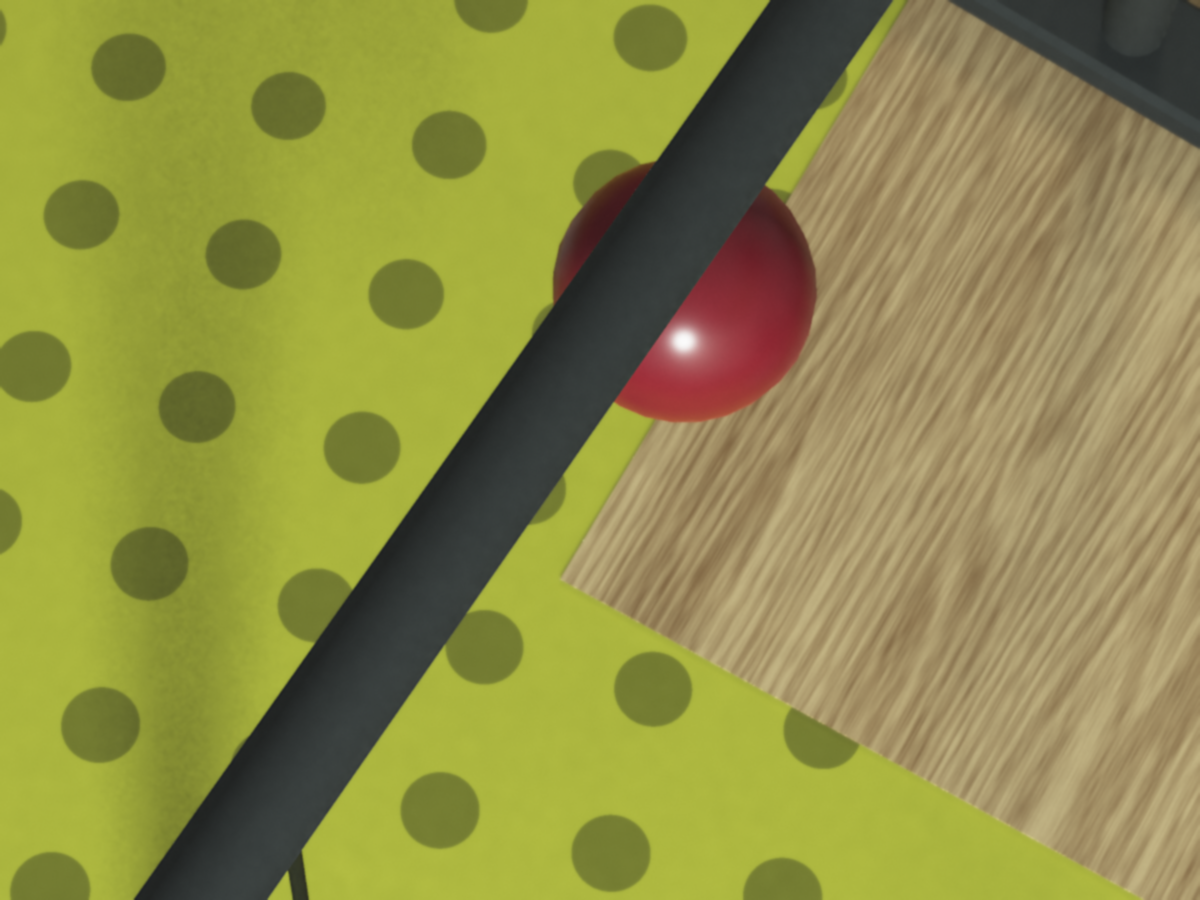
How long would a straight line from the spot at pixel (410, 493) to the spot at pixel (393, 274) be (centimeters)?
5.8 cm
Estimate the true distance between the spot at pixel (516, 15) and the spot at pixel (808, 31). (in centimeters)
42.1 cm
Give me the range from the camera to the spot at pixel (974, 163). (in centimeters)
104.7 cm
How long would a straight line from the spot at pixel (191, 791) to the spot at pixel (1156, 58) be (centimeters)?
30.2 cm
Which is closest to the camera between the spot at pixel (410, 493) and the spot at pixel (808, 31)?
The spot at pixel (808, 31)
